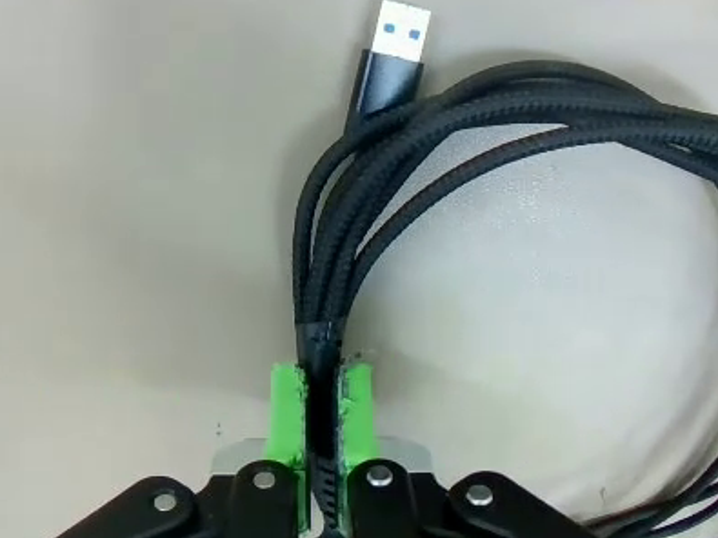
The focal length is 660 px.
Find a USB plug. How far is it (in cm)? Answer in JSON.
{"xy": [397, 40], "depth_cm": 14.3}
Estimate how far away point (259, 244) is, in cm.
16.0
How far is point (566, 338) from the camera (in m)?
0.17
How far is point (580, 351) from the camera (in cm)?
17.3
